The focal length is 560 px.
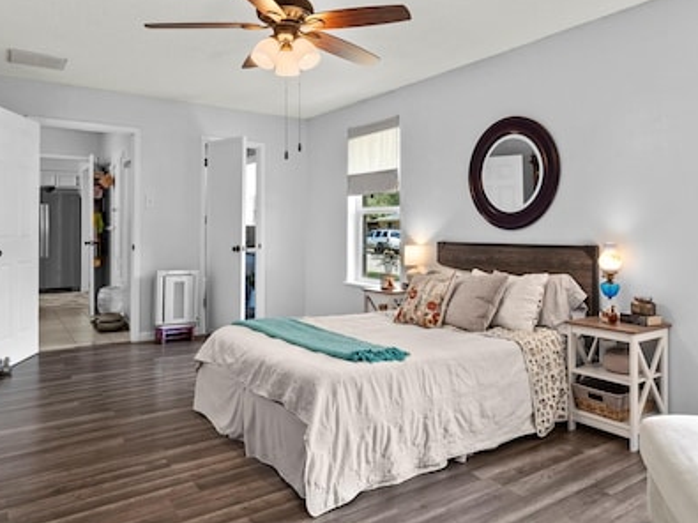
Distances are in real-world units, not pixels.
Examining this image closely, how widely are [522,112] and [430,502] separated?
116 inches

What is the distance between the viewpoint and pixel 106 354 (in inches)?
215

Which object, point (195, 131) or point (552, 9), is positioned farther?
point (195, 131)

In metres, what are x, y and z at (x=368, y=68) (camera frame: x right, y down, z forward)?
(0.17, -1.66, 4.77)

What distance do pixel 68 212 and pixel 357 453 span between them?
9691 mm

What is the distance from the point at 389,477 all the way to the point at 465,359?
73 cm

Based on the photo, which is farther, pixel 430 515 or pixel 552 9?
pixel 552 9

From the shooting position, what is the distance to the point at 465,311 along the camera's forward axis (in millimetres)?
3592

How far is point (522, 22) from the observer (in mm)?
3674

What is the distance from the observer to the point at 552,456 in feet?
9.61

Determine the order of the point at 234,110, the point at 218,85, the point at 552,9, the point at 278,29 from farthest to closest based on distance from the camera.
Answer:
the point at 234,110, the point at 218,85, the point at 552,9, the point at 278,29

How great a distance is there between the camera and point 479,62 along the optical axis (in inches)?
178

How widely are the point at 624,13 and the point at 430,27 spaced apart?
124 centimetres

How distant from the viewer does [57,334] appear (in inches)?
259

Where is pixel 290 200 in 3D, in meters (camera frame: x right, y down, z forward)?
(-0.71, -0.75, 6.92)

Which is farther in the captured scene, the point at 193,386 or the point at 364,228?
the point at 364,228

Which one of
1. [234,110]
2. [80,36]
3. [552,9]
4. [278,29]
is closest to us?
[278,29]

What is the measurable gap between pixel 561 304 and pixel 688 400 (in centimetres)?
90

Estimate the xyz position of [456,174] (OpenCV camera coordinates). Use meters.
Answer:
(0.94, -0.76, 4.78)

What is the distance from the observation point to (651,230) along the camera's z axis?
337 centimetres

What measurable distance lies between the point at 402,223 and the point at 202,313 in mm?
2622

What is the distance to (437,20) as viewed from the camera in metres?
3.68

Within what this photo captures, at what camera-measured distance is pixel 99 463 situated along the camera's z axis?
9.47 feet
